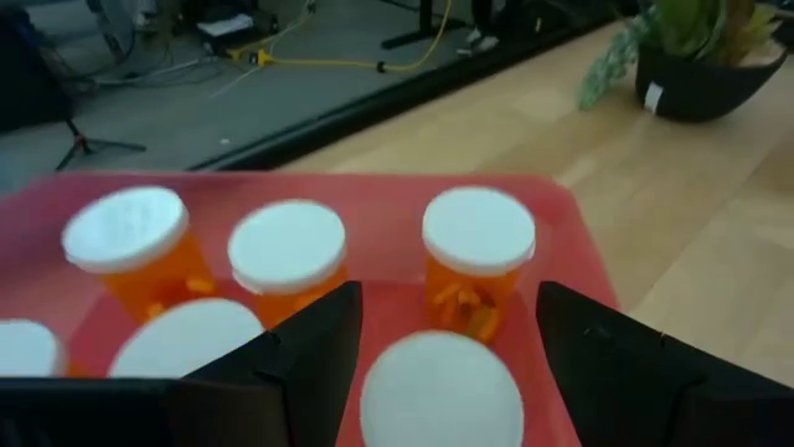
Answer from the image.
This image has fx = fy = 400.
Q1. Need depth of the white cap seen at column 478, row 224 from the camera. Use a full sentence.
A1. The z-distance from the camera to the white cap seen at column 478, row 224 is 15.3 cm.

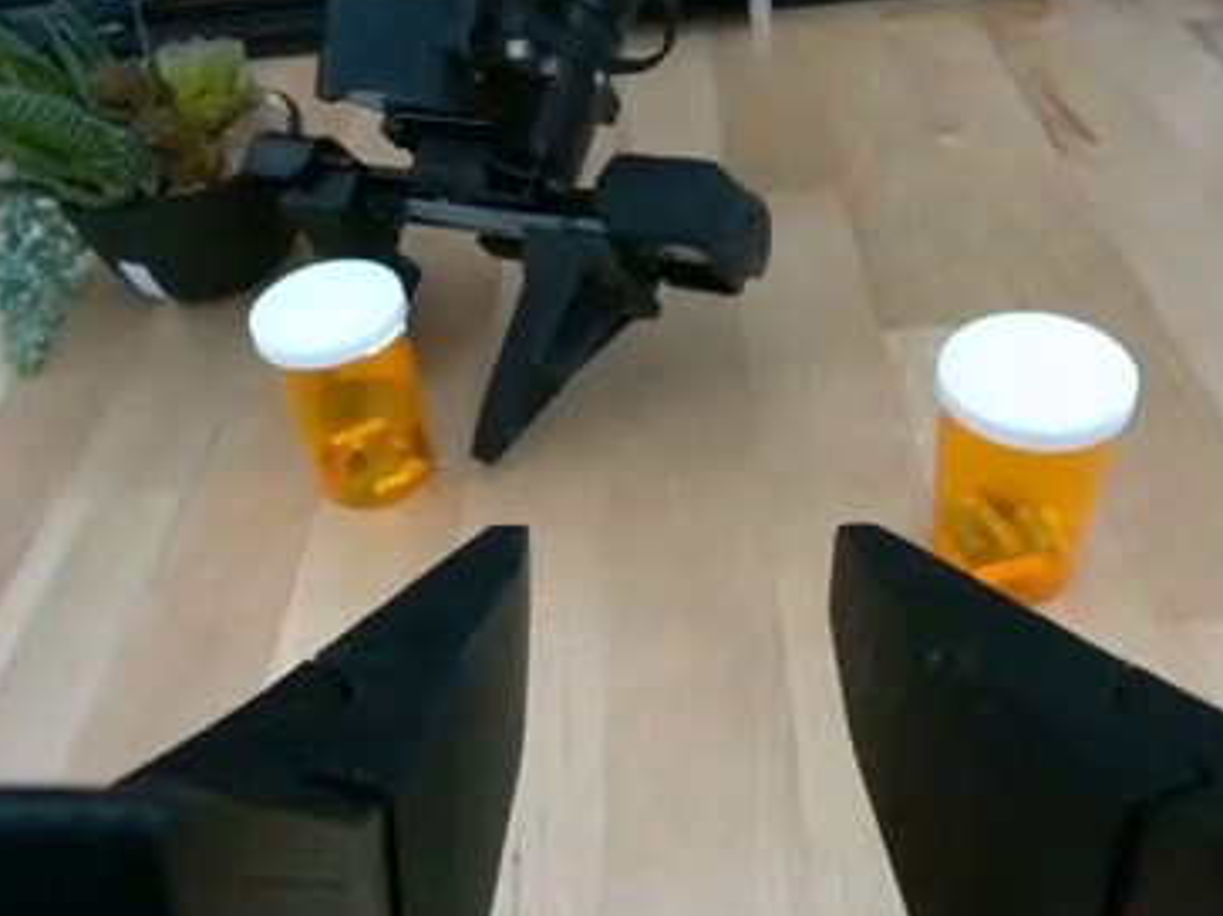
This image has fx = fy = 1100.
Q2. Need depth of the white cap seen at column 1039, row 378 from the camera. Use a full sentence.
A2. The z-distance from the camera to the white cap seen at column 1039, row 378 is 25.6 cm.

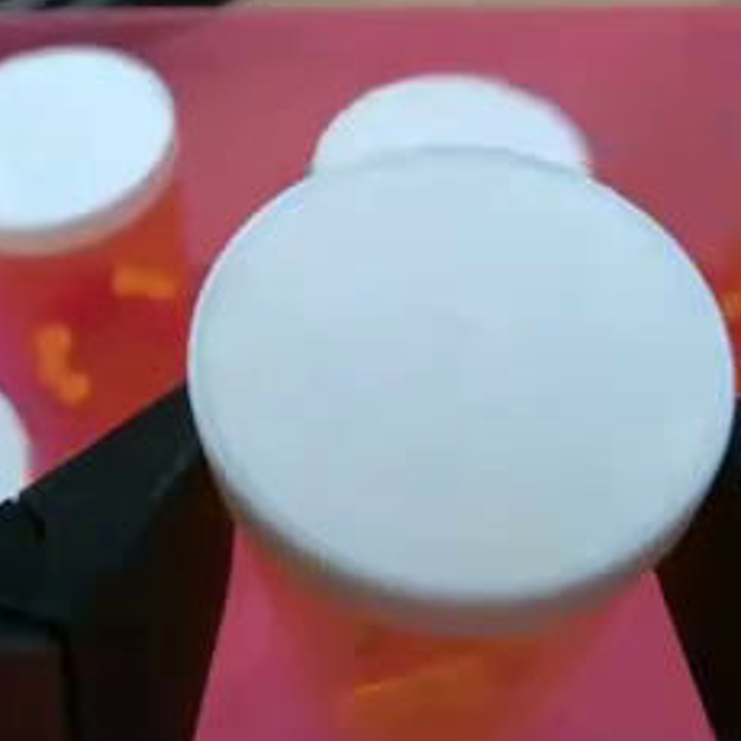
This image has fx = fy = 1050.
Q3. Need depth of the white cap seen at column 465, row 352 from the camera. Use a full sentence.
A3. The z-distance from the camera to the white cap seen at column 465, row 352 is 8.5 cm.

